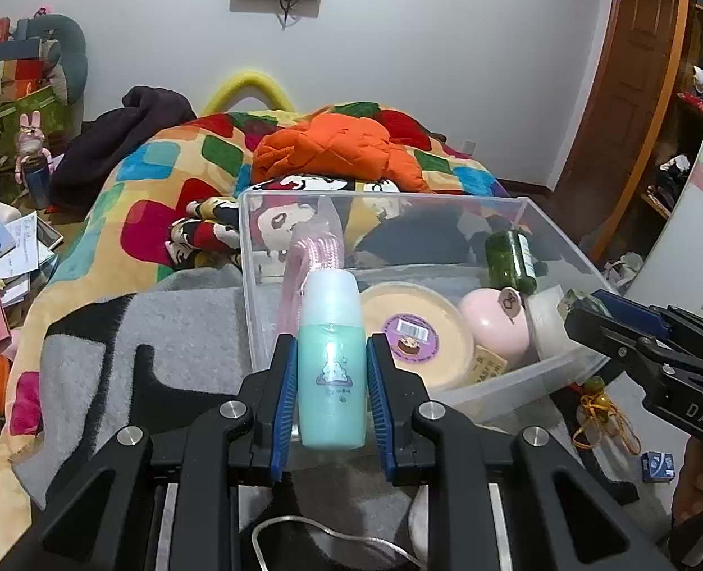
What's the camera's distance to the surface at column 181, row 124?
72.2cm.
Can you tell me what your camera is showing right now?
My gripper is holding a small teal bottle with a white cap in front of a clear plastic bin of assorted items, with colourful blankets behind it in a cluttered room.
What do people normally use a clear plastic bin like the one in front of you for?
It is normally used for storing and organising small items.
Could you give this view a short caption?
Gripper holding a bottle over a bin
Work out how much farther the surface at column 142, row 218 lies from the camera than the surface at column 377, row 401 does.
40.5cm.
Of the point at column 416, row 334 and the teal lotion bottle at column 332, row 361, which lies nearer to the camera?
The teal lotion bottle.
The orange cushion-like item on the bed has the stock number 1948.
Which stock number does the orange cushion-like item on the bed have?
Its stock number is 1948.
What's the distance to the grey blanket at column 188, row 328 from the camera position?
21.1cm.
